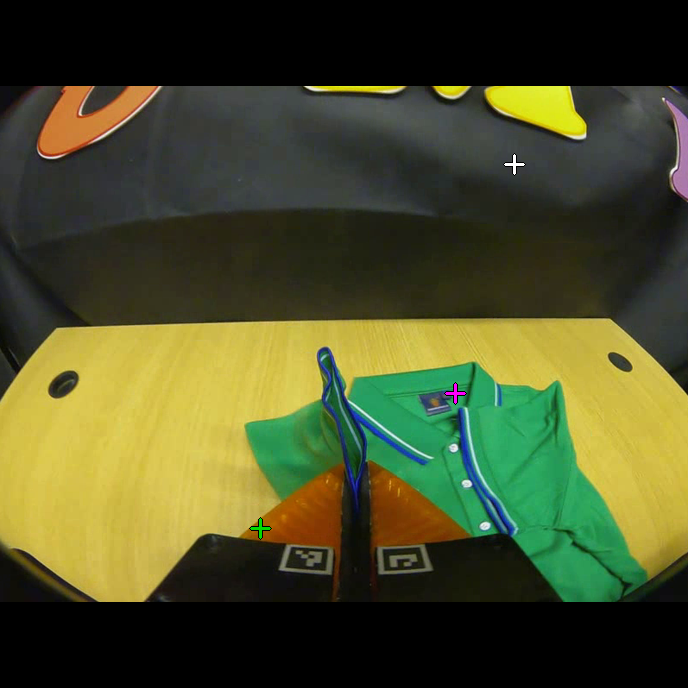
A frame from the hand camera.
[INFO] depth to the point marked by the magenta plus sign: 0.265 m
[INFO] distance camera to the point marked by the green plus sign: 0.077 m
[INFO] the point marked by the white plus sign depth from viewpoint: 0.198 m
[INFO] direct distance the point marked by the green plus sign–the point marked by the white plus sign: 0.390 m
